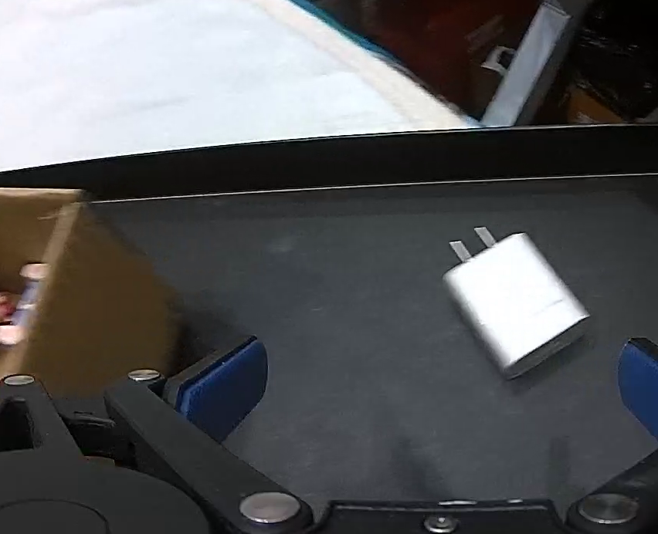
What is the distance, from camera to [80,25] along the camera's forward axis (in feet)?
1.558

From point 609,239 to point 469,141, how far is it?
0.077 m

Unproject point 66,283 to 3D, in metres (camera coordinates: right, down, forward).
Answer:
(-0.090, 0.008, 0.181)

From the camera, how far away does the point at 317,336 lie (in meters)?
0.249

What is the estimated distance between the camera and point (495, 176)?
261 mm

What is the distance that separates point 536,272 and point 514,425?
6.1 cm

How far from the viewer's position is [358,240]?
0.877 feet

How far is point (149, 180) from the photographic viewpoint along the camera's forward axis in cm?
31.0

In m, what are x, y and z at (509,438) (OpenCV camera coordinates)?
(0.066, 0.067, 0.205)

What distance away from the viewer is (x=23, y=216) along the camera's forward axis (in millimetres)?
226

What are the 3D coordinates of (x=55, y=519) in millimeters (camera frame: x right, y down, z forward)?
(-32, 29, 56)

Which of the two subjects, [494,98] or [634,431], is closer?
[634,431]

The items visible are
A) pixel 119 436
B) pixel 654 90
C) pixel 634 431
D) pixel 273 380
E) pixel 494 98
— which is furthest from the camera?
pixel 494 98

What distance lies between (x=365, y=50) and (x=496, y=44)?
16.17 inches

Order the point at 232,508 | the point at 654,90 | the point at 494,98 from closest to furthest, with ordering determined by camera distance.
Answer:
the point at 232,508 < the point at 654,90 < the point at 494,98

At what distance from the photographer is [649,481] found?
58 mm

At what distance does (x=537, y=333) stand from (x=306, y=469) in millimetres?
105

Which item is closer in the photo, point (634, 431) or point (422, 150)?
point (634, 431)

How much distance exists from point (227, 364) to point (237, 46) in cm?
31.6

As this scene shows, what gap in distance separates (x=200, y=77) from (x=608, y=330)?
0.298 m

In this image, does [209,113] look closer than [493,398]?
No

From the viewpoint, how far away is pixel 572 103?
62.7cm

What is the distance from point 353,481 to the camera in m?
0.213
